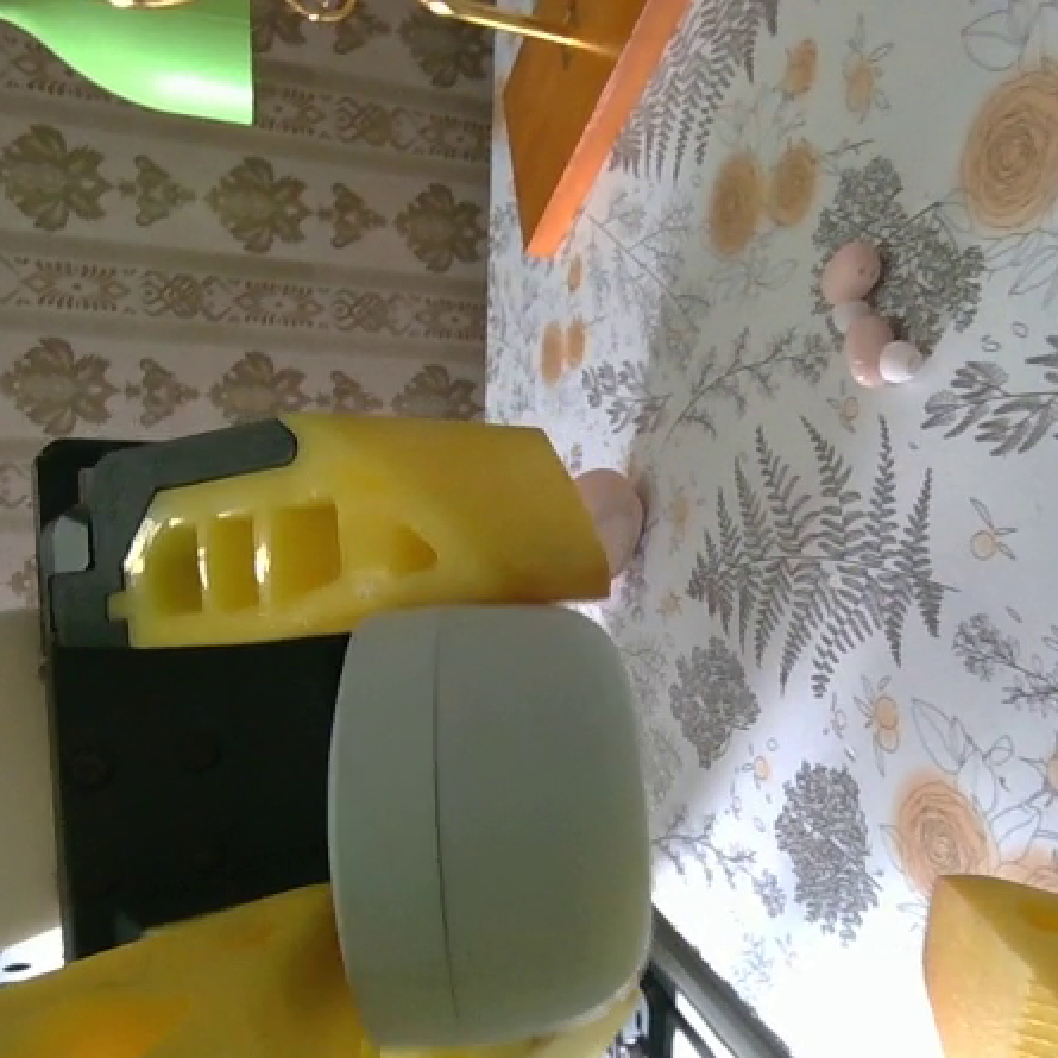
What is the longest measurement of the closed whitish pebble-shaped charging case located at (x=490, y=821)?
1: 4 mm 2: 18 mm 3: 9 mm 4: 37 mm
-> 4
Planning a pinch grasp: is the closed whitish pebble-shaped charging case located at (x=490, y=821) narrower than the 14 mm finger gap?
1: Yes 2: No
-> 2
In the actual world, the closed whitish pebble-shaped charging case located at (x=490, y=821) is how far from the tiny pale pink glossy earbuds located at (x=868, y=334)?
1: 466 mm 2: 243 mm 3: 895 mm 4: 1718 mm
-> 2
